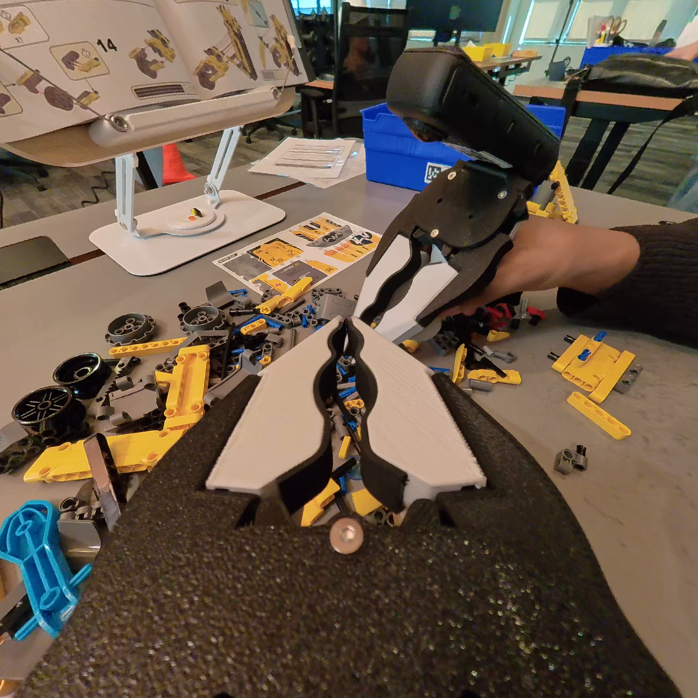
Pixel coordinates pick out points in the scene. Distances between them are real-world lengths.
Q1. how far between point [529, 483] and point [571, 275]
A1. Approx. 221 millimetres

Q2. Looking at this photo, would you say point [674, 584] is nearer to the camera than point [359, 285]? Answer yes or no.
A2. Yes

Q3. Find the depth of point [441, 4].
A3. Approx. 4220 millimetres

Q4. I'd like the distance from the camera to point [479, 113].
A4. Approx. 136 millimetres

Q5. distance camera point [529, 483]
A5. Approx. 64 millimetres

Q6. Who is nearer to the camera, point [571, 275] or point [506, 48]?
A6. Point [571, 275]

